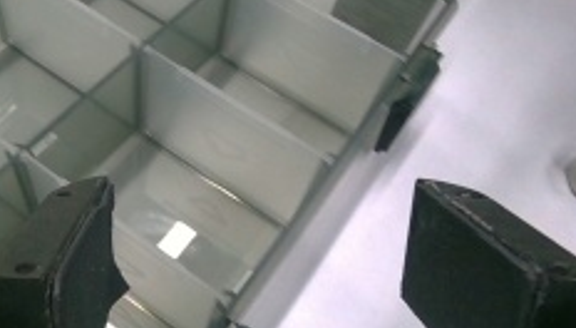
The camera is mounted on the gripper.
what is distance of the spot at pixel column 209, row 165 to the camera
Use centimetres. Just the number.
17.7
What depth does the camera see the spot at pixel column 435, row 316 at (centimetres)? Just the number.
9.0
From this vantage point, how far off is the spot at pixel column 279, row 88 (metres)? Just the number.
0.209
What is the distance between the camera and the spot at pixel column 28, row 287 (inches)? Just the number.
2.3
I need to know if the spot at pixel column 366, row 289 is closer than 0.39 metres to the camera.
Yes.
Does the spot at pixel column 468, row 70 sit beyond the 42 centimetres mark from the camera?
No.
